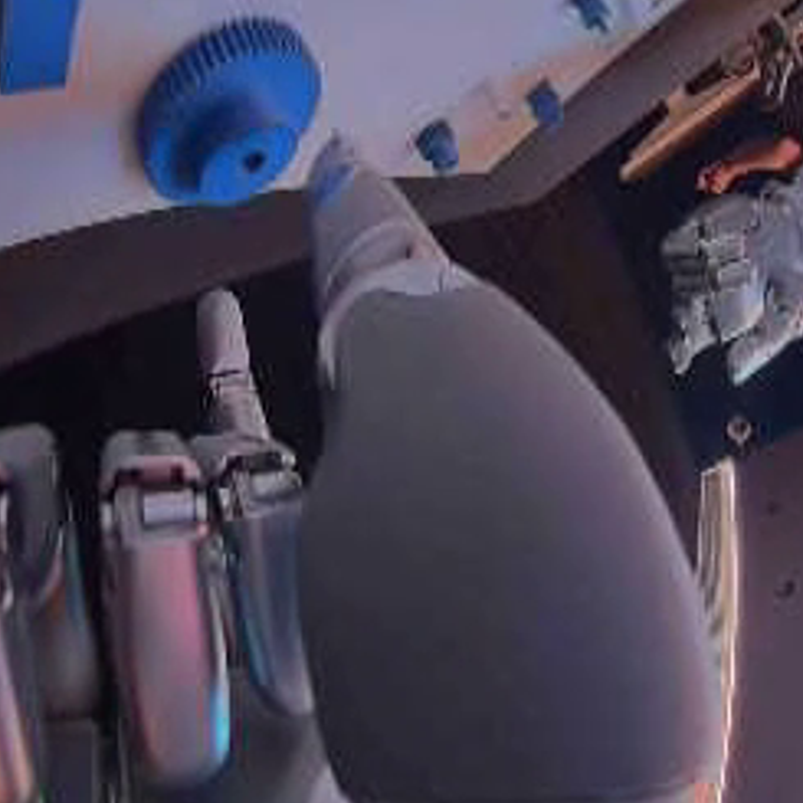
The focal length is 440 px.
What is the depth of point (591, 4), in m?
0.170
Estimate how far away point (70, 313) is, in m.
0.196
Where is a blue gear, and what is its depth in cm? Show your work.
Position in the image: (221, 126)
Opposite edges: (170, 199), (286, 24)
Span in the image = sqrt((286 - 170)**2 + (199 - 24)**2) = 210 px
Real span ~ 5.7 cm
Distance from the camera = focal length * real span / span in the image = 440 * 5.7 / 210 = 11.9 cm
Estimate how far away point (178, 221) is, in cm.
19.6
